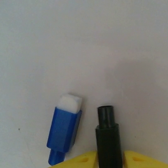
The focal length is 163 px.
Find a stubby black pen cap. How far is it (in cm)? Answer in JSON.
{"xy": [108, 142], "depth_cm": 8.6}
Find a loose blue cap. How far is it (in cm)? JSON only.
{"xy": [63, 128], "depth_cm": 8.6}
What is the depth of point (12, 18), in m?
0.095
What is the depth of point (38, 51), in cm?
9.5
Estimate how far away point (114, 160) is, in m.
0.086
